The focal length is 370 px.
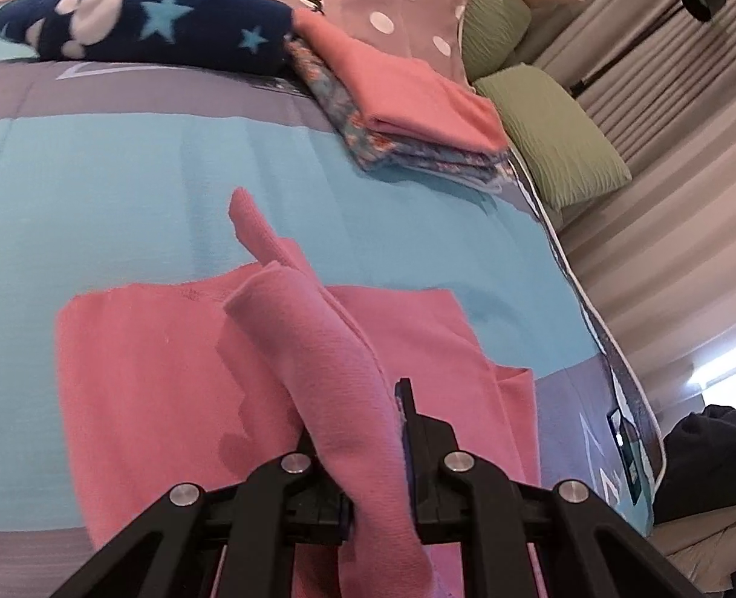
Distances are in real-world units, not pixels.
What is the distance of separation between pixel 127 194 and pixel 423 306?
0.194m

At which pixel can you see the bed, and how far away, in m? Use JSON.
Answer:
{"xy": [80, 193], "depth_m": 0.154}

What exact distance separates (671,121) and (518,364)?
3.542 feet

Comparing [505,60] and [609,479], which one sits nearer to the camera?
[609,479]

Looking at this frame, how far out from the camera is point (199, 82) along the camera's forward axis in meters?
0.252

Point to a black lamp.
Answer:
(701, 3)

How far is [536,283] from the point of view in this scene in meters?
0.416

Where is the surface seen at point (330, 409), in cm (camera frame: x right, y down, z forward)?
(-0.9, 2.7, 8.7)

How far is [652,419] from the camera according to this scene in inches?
22.06

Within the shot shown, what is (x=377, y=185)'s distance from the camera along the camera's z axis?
0.288 meters

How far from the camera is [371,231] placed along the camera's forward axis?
0.844ft

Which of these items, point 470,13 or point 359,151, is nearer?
point 359,151

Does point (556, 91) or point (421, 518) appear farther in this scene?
point (556, 91)

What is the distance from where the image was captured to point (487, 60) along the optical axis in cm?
103.3

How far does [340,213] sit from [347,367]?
0.578 feet

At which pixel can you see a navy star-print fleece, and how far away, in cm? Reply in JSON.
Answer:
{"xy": [153, 25], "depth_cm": 22.3}

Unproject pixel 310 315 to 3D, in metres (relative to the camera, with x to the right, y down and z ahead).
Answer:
(-0.015, 0.004, 0.096)

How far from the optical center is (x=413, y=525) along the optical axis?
0.070 m

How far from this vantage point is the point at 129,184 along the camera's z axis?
174 mm

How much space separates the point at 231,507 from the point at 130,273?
0.132m
